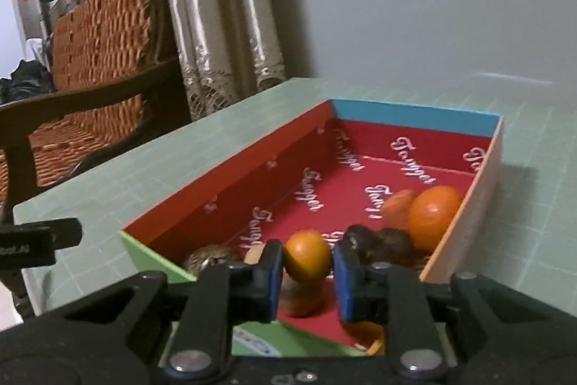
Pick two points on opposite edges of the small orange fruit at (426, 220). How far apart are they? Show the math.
True size ≈ 4.2 cm
Edge pixels: (414, 244), (446, 185)
Apparent size = √((446 - 414)² + (244 - 185)²) = 67 px
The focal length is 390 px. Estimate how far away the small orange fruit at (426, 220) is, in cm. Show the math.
Distance = focal length · true size / apparent size = 390 · 4.2 / 67 = 24.4 cm
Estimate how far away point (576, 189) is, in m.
0.271
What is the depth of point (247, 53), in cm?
77.2
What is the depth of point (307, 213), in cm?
31.0
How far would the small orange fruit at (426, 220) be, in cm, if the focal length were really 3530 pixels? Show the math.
Distance = focal length · true size / apparent size = 3530 · 4.2 / 67 = 221.3 cm
